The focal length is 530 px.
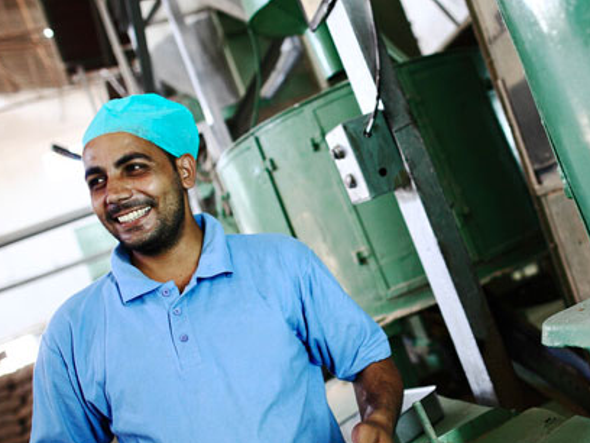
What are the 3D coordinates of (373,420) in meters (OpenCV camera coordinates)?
(0.20, 0.50, 1.31)

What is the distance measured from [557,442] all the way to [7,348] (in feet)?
44.9

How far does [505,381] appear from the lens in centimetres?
200

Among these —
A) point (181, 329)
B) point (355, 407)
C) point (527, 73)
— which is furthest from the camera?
point (355, 407)

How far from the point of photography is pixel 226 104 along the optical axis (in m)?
5.91

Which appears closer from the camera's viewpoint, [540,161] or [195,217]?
[195,217]

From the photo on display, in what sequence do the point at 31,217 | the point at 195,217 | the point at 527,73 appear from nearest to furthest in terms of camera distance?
the point at 527,73
the point at 195,217
the point at 31,217

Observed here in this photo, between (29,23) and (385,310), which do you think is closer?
(385,310)

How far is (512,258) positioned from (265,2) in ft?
7.33

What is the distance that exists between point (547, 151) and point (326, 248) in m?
1.48

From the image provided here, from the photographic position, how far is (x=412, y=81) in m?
3.31

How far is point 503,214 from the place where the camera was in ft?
11.1

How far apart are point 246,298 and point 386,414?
0.50 meters

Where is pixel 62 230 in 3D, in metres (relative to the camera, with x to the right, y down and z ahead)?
(-5.93, 0.26, 14.58)

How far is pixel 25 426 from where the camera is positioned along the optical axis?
30.5 ft

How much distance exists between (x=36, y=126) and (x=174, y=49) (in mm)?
10946

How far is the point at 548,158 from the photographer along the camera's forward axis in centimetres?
293

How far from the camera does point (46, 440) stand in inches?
58.2

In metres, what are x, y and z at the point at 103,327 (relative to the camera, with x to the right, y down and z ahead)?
(-0.52, 0.30, 1.53)

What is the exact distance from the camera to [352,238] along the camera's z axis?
3.36 metres

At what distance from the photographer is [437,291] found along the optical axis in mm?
1990

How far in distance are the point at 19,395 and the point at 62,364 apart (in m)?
9.27
